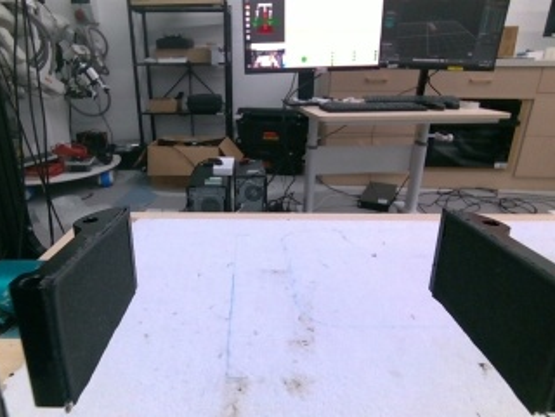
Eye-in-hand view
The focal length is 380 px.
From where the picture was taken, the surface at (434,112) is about 158 cm away.
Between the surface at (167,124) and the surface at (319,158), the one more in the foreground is the surface at (319,158).
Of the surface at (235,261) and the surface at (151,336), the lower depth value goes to the surface at (151,336).
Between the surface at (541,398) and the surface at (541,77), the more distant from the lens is the surface at (541,77).
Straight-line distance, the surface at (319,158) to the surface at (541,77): 171 cm.
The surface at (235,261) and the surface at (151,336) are 13 cm apart.
